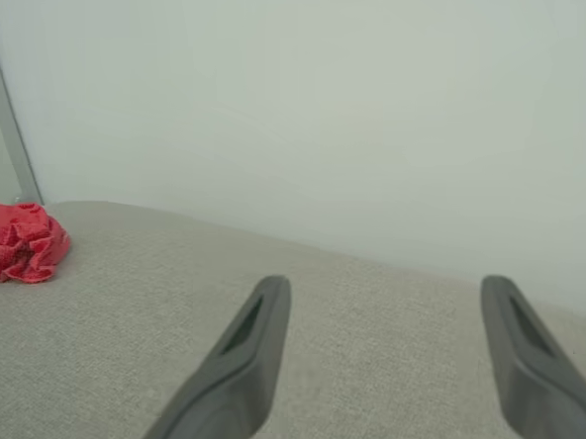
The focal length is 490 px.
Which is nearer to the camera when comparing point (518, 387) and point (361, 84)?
point (518, 387)

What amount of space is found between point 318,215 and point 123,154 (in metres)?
0.385

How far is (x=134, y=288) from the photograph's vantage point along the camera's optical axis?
1.491 feet

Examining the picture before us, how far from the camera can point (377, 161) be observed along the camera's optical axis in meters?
0.622

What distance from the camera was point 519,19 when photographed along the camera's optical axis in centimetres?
47.8

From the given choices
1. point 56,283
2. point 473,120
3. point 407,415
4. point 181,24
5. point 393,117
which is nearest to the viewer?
point 407,415

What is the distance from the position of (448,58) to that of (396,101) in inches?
3.12

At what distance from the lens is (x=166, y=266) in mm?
490

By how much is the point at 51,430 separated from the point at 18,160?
0.866 metres

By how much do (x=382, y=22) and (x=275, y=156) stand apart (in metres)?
0.238

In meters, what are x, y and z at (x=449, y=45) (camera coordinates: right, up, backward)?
(0.171, 0.191, -0.526)

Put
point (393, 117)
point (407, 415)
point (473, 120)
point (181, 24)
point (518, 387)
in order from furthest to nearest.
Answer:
1. point (181, 24)
2. point (393, 117)
3. point (473, 120)
4. point (407, 415)
5. point (518, 387)

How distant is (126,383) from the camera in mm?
337

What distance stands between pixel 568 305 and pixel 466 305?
223mm

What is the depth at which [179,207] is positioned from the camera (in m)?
0.864

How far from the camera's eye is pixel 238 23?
2.206 feet

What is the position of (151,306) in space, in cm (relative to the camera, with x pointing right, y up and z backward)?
(-11.5, -7.2, -42.3)

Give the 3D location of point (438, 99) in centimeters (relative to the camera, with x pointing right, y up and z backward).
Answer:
(16.6, 14.0, -55.2)

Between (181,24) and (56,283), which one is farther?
(181,24)

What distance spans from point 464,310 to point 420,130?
25.8cm

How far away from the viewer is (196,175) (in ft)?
2.670

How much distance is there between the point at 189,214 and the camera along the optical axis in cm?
85.6

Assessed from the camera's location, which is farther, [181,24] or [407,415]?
[181,24]
